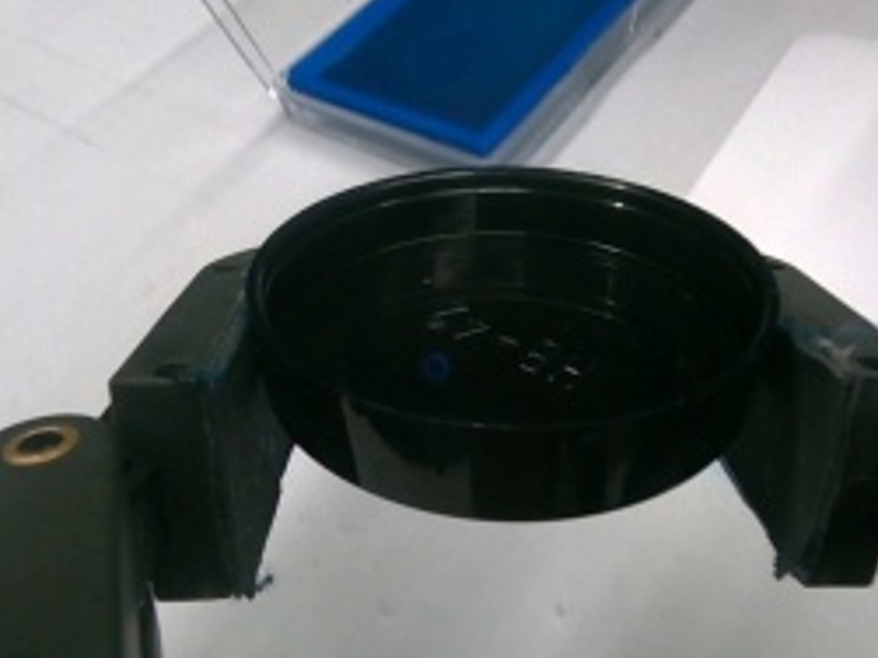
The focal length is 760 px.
In this image, the depth of the round black lid at pixel x=508, y=355 is roughly 96 mm.
The width across the round black lid at pixel x=508, y=355 works out to 55 mm.
